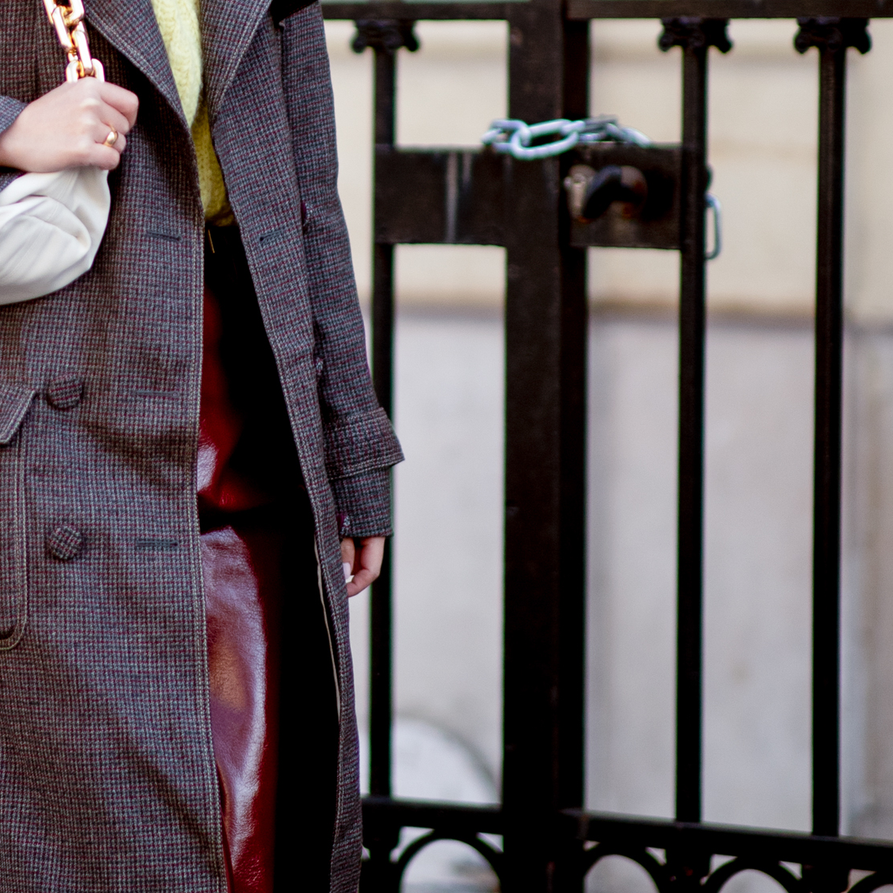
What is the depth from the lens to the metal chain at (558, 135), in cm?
614.5
